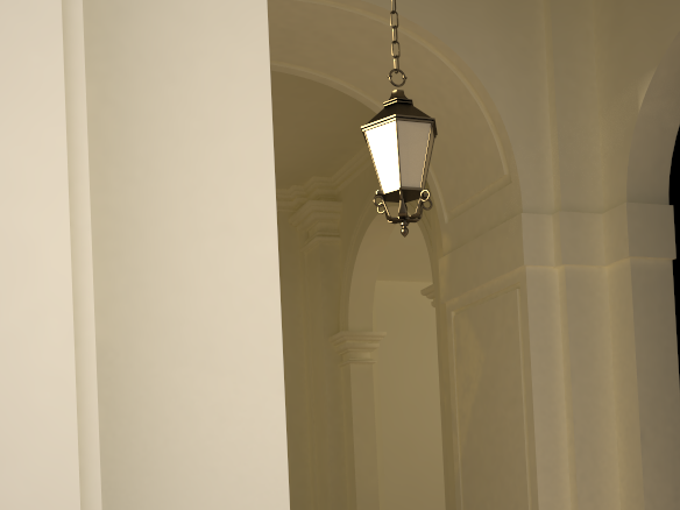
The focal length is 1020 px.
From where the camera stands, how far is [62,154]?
2.26 metres

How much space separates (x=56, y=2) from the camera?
92.4 inches

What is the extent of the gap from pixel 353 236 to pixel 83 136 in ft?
40.7

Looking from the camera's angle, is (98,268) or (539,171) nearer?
(98,268)

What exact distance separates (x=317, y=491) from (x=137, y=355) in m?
12.7

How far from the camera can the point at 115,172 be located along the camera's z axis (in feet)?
8.90

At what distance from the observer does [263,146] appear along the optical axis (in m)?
2.88

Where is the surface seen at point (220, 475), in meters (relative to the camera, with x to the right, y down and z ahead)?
(-0.31, 0.57, 2.60)

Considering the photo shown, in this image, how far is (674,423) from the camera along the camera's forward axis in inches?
321

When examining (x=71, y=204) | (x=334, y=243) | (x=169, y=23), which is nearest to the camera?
(x=71, y=204)

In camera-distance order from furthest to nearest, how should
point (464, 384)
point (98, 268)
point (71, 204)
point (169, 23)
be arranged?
point (464, 384), point (169, 23), point (98, 268), point (71, 204)

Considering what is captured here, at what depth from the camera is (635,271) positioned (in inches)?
329

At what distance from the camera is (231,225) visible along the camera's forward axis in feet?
9.16

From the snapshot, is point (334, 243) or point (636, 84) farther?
point (334, 243)

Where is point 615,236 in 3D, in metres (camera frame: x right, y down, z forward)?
(2.21, -0.12, 8.50)

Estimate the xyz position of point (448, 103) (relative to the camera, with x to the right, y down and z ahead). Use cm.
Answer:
(92, -124, 918)

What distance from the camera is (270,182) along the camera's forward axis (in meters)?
2.86

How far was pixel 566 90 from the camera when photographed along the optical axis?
29.2 feet

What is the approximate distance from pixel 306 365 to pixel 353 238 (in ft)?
7.00

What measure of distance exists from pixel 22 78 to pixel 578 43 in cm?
737

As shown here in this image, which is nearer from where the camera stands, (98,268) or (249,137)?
(98,268)

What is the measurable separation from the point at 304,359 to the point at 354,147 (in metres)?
3.27

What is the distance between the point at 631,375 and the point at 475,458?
1.59m
